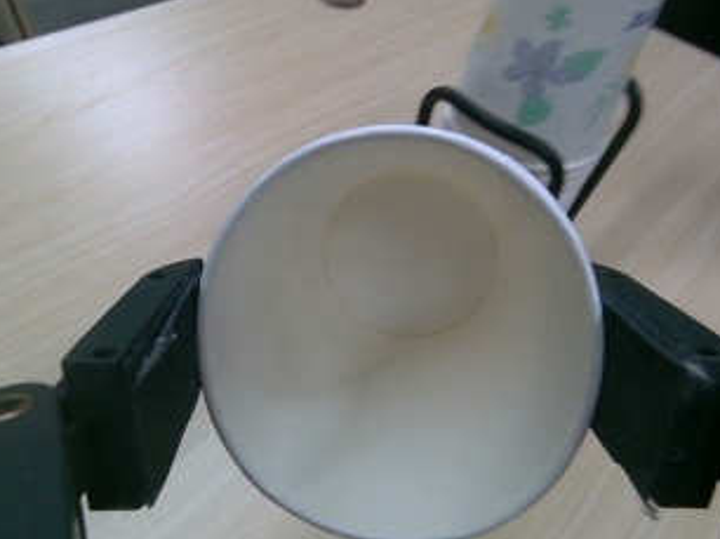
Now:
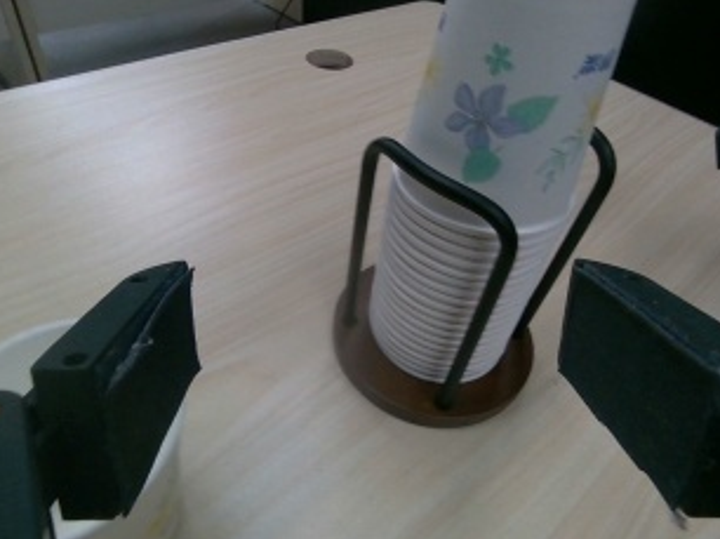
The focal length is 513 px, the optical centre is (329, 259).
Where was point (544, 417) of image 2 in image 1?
hidden
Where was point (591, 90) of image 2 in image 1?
[635, 41]
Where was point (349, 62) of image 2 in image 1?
out of view
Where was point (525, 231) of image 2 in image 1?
[569, 167]
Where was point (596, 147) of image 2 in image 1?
[630, 91]
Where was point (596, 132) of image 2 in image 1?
[633, 79]
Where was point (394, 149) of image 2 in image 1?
[454, 98]
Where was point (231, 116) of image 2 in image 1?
[255, 60]
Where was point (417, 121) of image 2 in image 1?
[474, 71]
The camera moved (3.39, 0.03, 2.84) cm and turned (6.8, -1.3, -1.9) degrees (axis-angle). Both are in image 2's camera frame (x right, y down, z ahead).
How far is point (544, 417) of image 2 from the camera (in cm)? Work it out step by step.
Same point in image 1: hidden, so can't triangulate
Estimated depth ~ 25.7 cm
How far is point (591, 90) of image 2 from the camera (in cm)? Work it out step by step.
Same point in image 1: (635, 41)
Lens distortion: small
With the camera's turn undone = (635, 41) rotated by (-6.8, 1.3, 1.9) degrees = (644, 117)
Parallax in x = 644 - 591 = 53 px
Pixels from centre = 644 - 329 = 315 px
Depth = (focal length * move right - pixels from centre * move ahead) / parallax = (513 * 3.39 - 315 * 2.84) / 53 = (1739.07 - 894.6) / 53 = 844.47 / 53 = 15.9 cm
